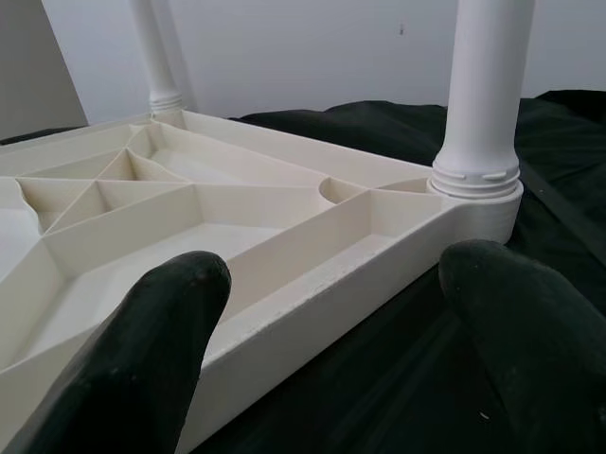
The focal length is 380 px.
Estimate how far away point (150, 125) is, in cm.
44.2
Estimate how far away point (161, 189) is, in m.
0.26
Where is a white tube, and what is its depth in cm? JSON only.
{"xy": [476, 161], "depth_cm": 19.7}
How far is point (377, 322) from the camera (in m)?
0.18
